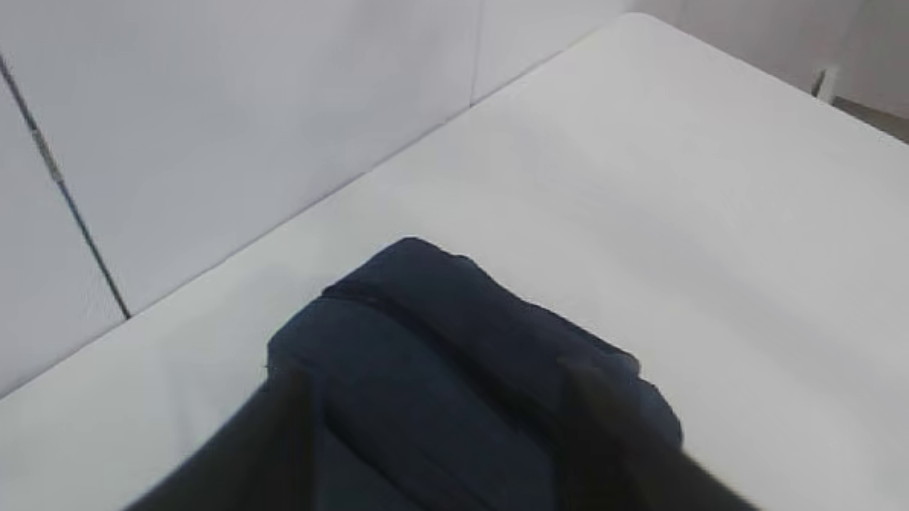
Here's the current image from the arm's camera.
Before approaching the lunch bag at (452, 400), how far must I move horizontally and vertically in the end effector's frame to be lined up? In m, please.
The in-plane displacement from the gripper axis to the lunch bag at (452, 400) amounts to 0.011 m to the right and 0.138 m down.
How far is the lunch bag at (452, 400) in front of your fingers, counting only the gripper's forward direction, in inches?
It's 8.3 in.
